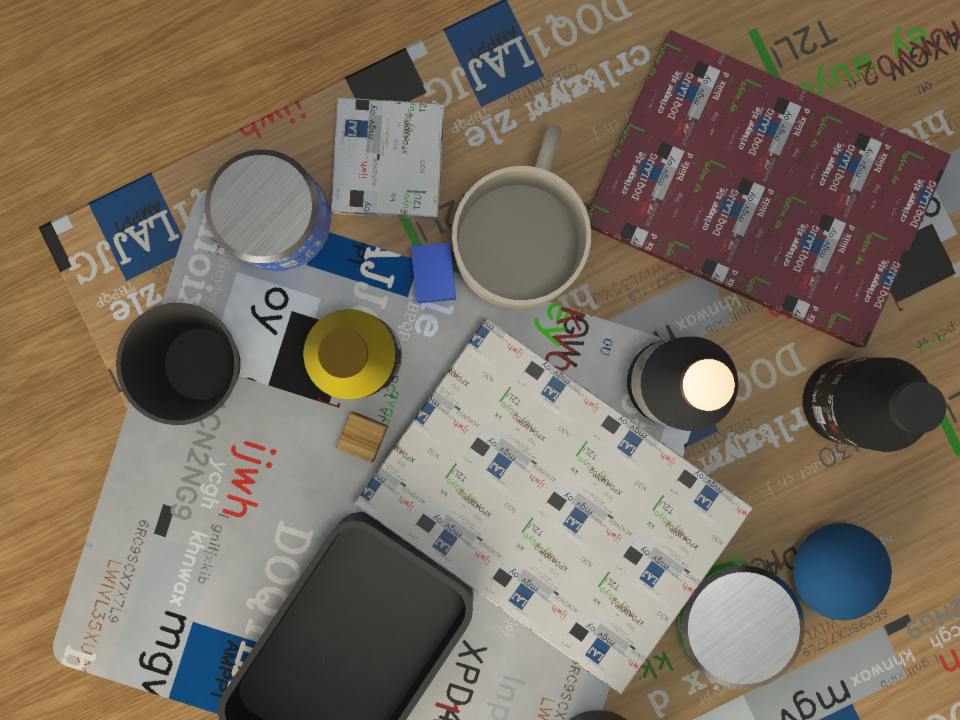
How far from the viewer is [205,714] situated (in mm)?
1997

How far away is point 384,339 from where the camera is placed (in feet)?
3.969

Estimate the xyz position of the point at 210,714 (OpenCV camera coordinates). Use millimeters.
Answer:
(-282, 371, 1997)

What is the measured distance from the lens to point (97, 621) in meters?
1.343

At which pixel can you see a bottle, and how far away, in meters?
(872, 403), 1.169 meters

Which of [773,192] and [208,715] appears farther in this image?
[208,715]

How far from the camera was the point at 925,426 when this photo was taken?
43.82 inches

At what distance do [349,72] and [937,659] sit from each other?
95.2 cm

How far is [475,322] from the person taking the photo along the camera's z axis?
4.410 ft

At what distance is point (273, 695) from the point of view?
4.396 ft

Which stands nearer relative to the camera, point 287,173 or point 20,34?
point 287,173

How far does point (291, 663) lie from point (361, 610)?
6.2cm

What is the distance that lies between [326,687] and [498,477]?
0.200m

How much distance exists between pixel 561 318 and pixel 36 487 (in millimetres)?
853

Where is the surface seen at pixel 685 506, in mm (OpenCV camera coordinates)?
(139, 99, 1287)

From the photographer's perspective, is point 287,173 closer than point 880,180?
Yes

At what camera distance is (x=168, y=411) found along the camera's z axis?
126.8 cm

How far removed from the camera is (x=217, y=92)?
78.76 inches
